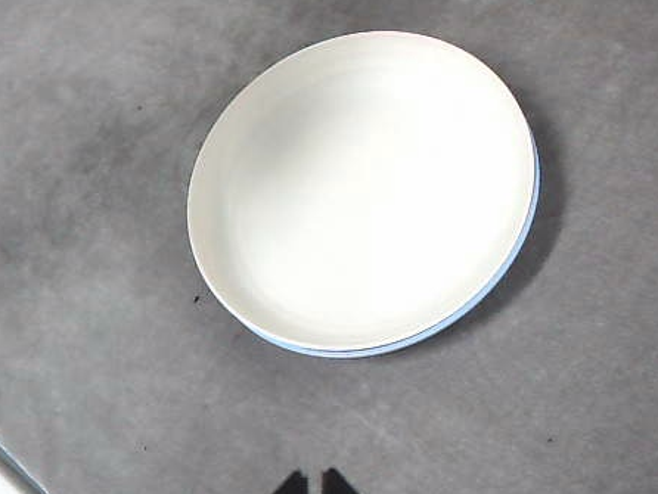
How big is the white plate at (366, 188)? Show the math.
Real size ≈ 20.0 cm
Edges: (237, 319), (488, 68)
Apparent size = √((488 - 237)² + (319 - 68)²) = 355 px
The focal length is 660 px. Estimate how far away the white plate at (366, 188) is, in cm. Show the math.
Distance = focal length · real size / apparent size = 660 · 20.0 / 355 = 37.2 cm
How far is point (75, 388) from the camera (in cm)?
43.7
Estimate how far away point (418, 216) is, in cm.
38.7
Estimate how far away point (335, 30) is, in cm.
47.5
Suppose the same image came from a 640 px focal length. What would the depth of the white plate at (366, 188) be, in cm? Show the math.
Distance = focal length · real size / apparent size = 640 · 20.0 / 355 = 36.1 cm
